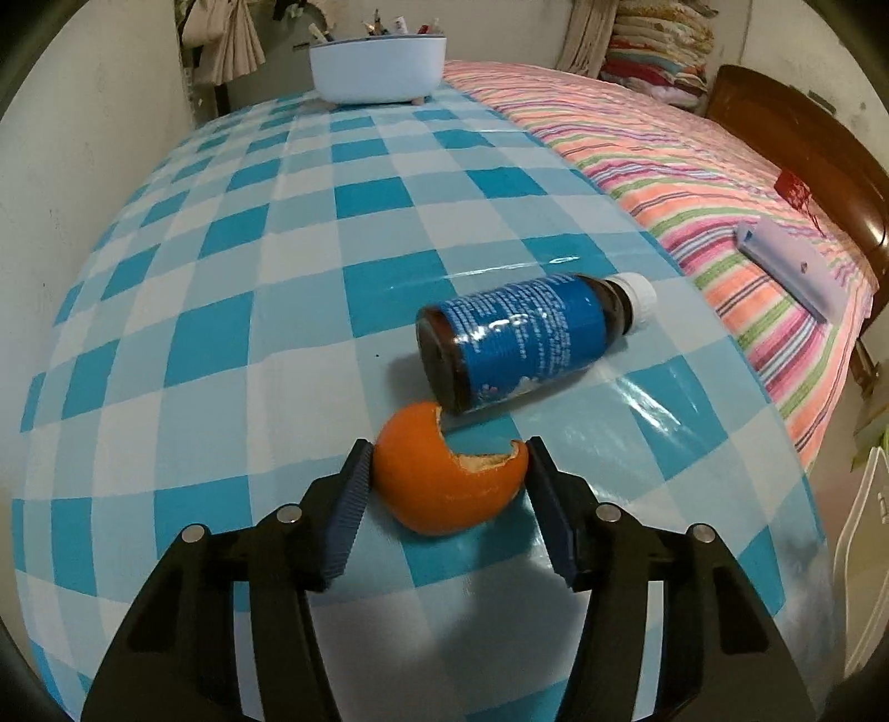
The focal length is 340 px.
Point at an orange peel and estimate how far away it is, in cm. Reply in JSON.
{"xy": [445, 478], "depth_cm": 9.1}
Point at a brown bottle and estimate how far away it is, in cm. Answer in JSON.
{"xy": [528, 339], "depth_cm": 11.4}
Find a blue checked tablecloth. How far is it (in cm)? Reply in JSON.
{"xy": [278, 278], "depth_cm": 18.1}
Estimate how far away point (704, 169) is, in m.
0.375
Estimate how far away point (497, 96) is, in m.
0.496
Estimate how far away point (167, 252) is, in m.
0.200
